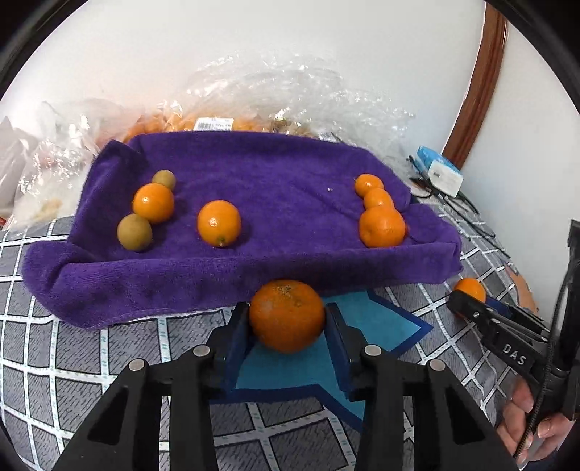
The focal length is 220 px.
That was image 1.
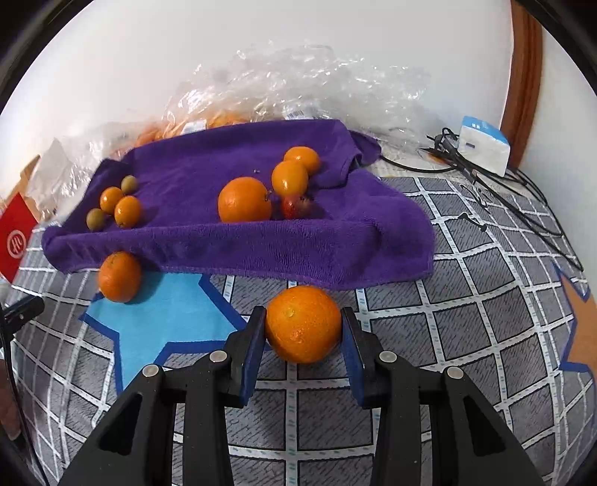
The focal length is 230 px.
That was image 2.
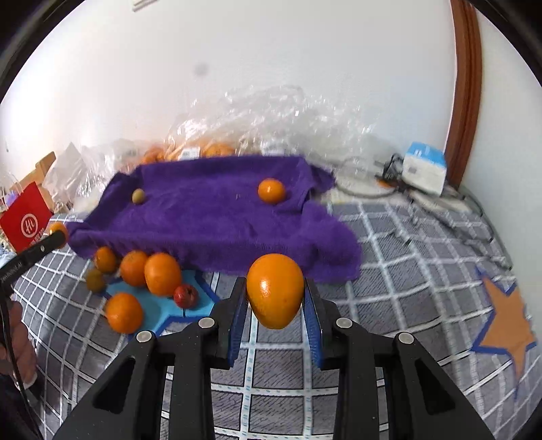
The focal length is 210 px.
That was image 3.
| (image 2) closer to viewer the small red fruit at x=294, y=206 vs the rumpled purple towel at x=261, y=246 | the rumpled purple towel |
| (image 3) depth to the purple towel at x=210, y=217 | 10.3 in |
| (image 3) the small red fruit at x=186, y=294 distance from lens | 6.5 in |
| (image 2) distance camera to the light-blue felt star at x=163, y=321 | 5.1 in |
